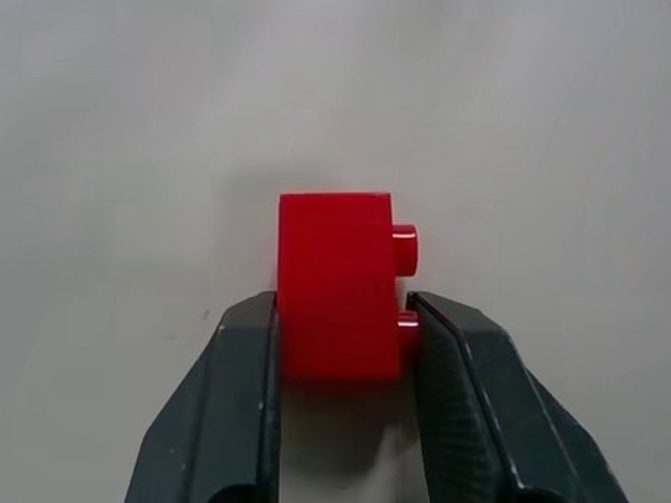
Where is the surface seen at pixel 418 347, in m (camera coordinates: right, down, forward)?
(0.013, 0.015, 0.090)

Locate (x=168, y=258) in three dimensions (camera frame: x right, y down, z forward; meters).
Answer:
(-0.032, 0.001, 0.110)

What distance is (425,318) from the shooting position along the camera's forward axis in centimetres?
8.8

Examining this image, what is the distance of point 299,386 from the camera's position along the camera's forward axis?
0.284ft

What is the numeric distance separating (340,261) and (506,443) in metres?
0.039

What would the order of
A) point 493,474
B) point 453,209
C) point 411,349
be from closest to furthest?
1. point 493,474
2. point 411,349
3. point 453,209

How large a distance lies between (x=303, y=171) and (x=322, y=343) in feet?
0.144

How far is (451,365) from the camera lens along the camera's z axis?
75 mm

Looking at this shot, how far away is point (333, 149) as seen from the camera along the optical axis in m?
0.121

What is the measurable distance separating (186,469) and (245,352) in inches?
0.67

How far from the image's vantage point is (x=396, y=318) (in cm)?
8.9

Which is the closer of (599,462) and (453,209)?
(599,462)

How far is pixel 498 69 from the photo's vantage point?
130mm

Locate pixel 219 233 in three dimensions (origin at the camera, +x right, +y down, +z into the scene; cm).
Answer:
(-2.3, -0.4, 11.2)

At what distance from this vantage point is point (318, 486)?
0.298 ft

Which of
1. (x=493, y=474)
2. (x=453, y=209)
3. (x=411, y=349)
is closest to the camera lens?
(x=493, y=474)

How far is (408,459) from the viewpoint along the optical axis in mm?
94

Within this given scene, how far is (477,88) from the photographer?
0.128m

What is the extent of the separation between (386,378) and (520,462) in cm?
2.8

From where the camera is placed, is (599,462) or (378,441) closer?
(599,462)

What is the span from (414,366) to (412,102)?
6.1 centimetres

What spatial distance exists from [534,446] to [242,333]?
3.7cm
